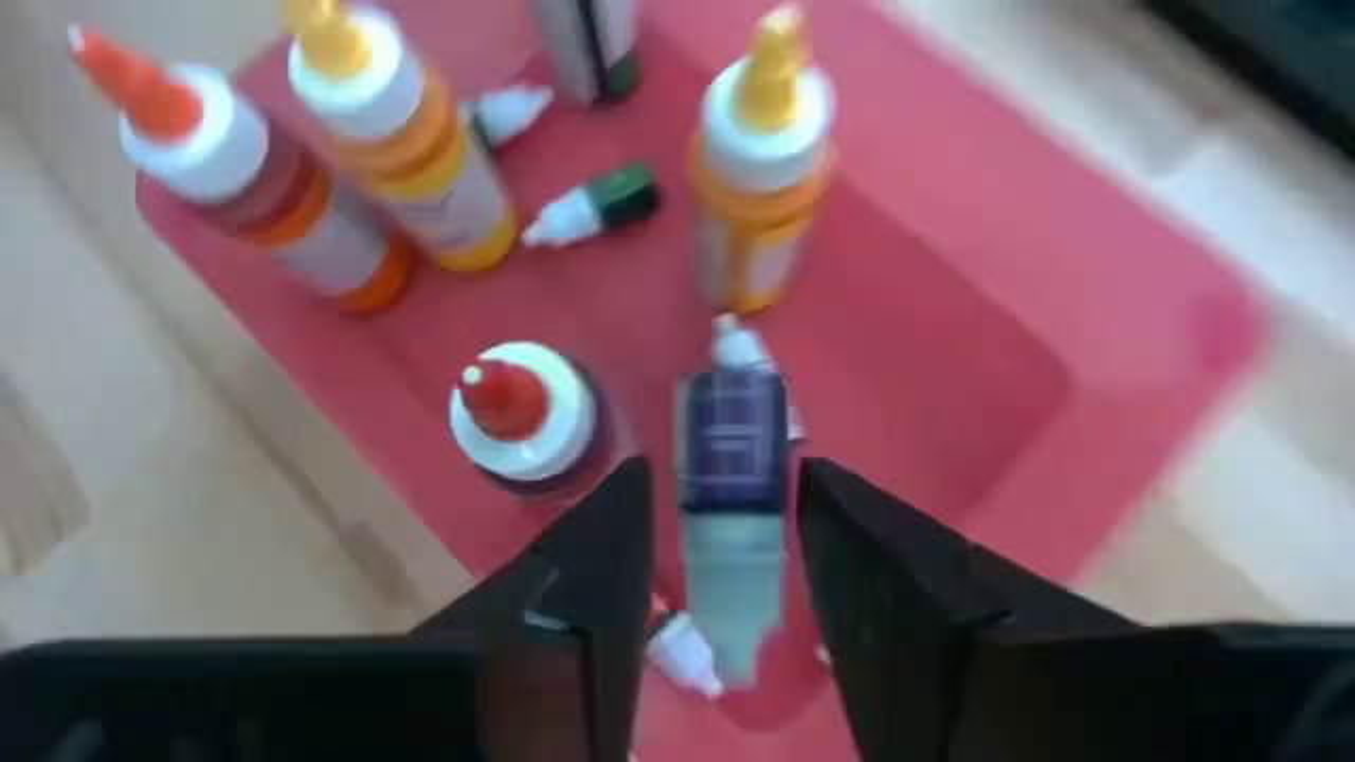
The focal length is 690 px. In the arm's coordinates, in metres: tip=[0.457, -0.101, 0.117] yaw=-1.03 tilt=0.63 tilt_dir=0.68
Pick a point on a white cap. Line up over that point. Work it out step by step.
White cap: at (365, 104)
Where the gripper would land: (741, 496)
Gap right in the picture ≈ -0.086 m
Gap up in the picture ≈ 0.094 m
Picture right, in the arm's axes = (cos(yaw), sin(yaw)) = (cos(-1.03), sin(-1.03)) = (0.515, -0.857)
Picture up, in the arm's axes = (-sin(yaw), cos(yaw)) = (0.857, 0.515)
Move = gap right × picture right + gap up × picture up = -0.086 × (0.515, -0.857) + 0.094 × (0.857, 0.515) = (0.036, 0.122) m
Goal = tip + move = (0.457, -0.101) + (0.036, 0.122) = (0.493, 0.021) m
Distance to move = √(0.036² + 0.122²) = 0.127 m
Lined up before moving (within 0.02 m)? 0.127 ≥ 0.02, so no
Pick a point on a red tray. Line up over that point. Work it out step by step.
Red tray: at (1008, 331)
Where the gripper would land: (741, 496)
Gap right in the picture ≈ 0.092 m
Gap up in the picture ≈ 0.067 m
Picture right, in the arm's axes = (cos(yaw), sin(yaw)) = (cos(-1.03), sin(-1.03)) = (0.515, -0.857)
Picture up, in the arm's axes = (-sin(yaw), cos(yaw)) = (0.857, 0.515)
Move = gap right × picture right + gap up × picture up = 0.092 × (0.515, -0.857) + 0.067 × (0.857, 0.515) = (0.105, -0.044) m
Goal = tip + move = (0.457, -0.101) + (0.105, -0.044) = (0.562, -0.145) m
Distance to move = √(0.105² + (-0.044)²) = 0.114 m
Lined up before moving (within 0.02 m)? 0.114 ≥ 0.02, so no
